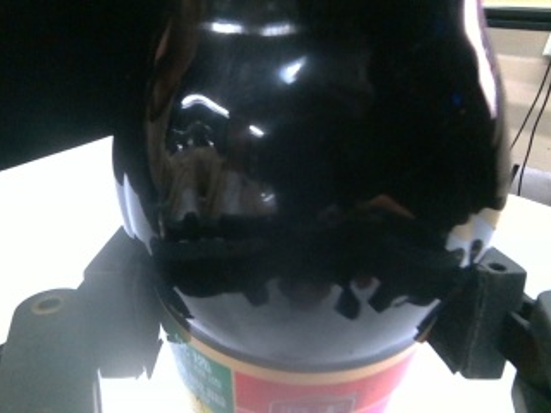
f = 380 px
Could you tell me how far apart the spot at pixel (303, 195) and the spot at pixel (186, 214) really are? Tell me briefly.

About 1.7 cm, straight-line.

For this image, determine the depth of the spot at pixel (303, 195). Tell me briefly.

I'd estimate 4.9 cm.

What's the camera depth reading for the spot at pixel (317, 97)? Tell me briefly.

Depth: 4.6 cm.

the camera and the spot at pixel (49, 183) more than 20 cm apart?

yes

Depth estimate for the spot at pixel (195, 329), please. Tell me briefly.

Roughly 6.7 cm from the viewpoint.

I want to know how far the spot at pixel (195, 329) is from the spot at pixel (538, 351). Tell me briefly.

About 5.8 cm.

